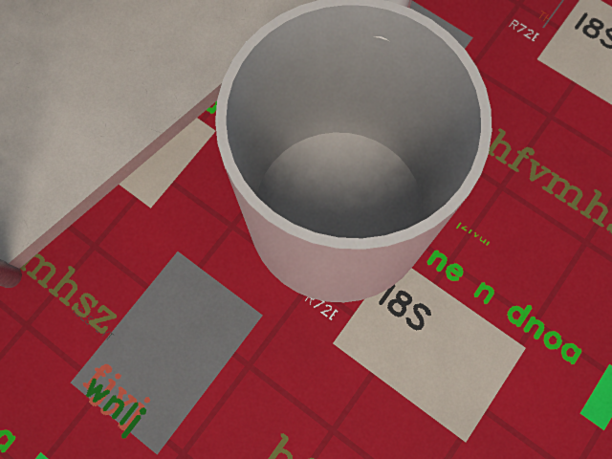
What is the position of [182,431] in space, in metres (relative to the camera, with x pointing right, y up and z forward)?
(-0.049, -0.080, 0.241)

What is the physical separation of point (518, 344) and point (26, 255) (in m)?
0.209

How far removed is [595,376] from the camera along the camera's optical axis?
24.5cm

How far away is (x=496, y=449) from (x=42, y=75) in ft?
0.823

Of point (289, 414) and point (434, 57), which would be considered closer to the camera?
point (434, 57)

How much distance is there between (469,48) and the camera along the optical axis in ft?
0.937

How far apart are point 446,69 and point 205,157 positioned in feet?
0.405

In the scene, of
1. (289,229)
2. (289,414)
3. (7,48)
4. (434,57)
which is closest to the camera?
(289,229)

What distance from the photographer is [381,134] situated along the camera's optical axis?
0.260 m

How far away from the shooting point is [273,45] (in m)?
0.188

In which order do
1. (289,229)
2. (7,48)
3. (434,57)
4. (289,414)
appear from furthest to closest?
(7,48), (289,414), (434,57), (289,229)

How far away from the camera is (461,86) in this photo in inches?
7.25

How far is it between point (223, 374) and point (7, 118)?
14.7 cm

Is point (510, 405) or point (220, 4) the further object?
point (220, 4)

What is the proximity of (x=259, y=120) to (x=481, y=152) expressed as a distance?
8.5cm

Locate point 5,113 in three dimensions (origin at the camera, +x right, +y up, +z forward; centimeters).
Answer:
(-13.3, 5.1, 26.7)

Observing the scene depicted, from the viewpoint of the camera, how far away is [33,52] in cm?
27.5

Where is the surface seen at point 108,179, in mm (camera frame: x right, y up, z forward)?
(-84, 21, 259)

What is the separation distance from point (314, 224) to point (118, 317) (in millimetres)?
91

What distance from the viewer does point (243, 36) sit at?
0.908 feet

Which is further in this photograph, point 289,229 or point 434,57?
point 434,57

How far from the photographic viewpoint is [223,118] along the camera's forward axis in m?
0.173

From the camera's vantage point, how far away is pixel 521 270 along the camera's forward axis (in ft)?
0.844
